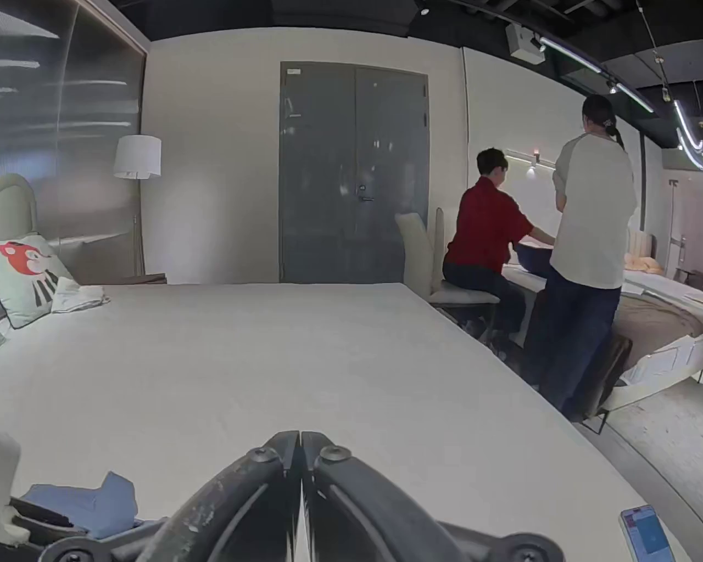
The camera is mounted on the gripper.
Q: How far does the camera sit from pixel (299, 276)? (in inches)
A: Somewhere near 114.6 inches.
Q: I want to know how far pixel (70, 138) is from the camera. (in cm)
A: 134.8 centimeters from the camera.
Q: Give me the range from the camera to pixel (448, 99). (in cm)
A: Pixel (448, 99) sits about 279.0 centimeters away.
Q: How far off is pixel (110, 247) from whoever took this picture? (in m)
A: About 1.975 meters.
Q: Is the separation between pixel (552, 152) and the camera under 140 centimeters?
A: no
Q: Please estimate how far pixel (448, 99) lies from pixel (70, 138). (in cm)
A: The distance is about 328.6 centimeters.
